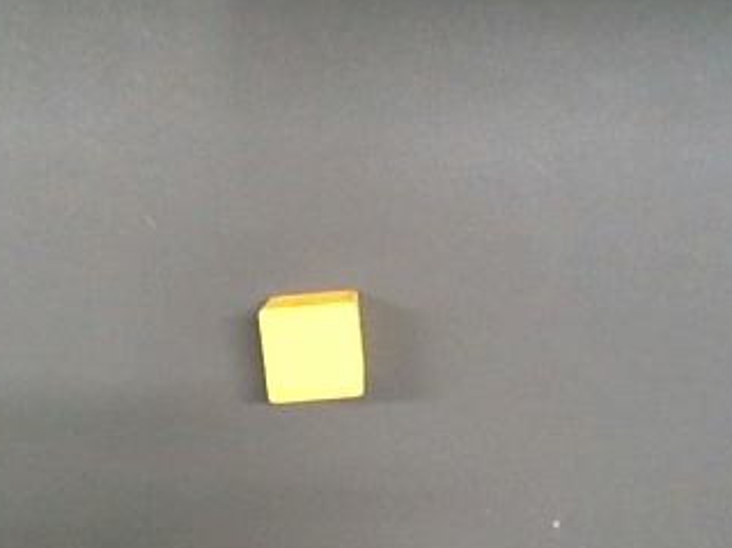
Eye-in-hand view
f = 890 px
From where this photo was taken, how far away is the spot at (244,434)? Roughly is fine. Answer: 51 cm
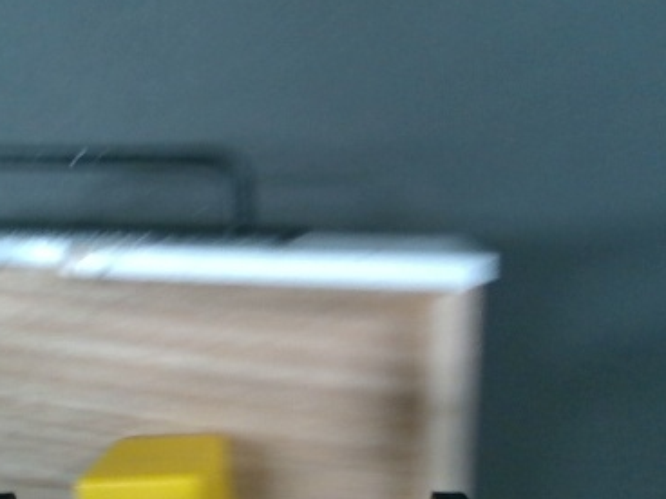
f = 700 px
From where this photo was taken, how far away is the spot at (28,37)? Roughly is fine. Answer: 38 cm
